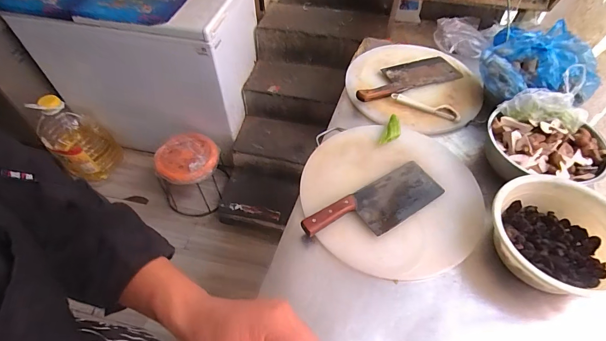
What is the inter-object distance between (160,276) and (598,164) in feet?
2.689

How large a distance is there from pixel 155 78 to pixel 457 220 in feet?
4.330

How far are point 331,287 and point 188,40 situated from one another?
1.071 metres

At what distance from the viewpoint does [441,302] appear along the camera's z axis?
1.850 ft

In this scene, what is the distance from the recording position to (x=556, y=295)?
0.568 meters

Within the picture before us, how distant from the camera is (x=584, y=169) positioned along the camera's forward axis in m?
0.666

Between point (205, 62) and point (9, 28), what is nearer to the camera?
point (205, 62)

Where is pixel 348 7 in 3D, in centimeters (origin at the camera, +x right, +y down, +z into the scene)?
(22.9, -83.0, 168.5)

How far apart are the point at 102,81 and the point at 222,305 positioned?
153.2 centimetres

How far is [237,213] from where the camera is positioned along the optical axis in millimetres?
1557

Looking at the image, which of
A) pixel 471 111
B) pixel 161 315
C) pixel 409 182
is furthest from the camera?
pixel 471 111

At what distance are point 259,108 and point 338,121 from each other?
0.917m

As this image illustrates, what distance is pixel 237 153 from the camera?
5.416 ft

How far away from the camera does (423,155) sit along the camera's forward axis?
76.2 centimetres

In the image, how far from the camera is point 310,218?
2.034 ft

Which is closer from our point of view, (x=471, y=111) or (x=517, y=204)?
(x=517, y=204)

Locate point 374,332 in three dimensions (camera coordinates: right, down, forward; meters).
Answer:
(0.117, 0.264, 0.540)

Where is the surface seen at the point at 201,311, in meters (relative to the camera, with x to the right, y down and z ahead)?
(-0.094, 0.131, 0.307)

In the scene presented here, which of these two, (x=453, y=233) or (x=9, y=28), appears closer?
(x=453, y=233)

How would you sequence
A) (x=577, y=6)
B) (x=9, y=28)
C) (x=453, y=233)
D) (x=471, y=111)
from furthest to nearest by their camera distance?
(x=9, y=28) → (x=577, y=6) → (x=471, y=111) → (x=453, y=233)

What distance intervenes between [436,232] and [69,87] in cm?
170.2

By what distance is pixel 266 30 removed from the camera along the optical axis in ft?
5.325

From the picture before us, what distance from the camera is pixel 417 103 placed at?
0.846 meters
